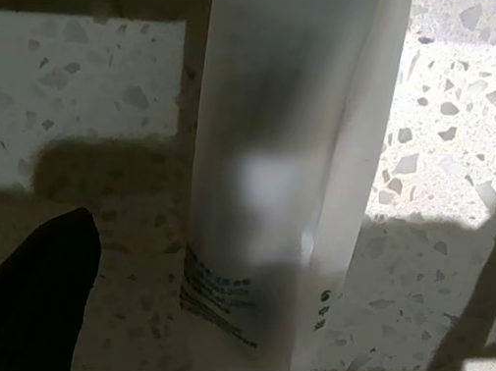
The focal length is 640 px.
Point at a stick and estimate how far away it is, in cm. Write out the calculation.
Pixel: (289, 151)
Edges: (196, 139), (377, 167)
Apparent size = √((377 − 196)² + (167 − 139)²) = 183 px
Real size ≈ 2.8 cm
Distance = focal length × real size / apparent size = 640 × 2.8 / 183 = 9.8 cm
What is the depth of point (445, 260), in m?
0.15
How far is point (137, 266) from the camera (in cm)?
14.1
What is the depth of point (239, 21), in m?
0.09
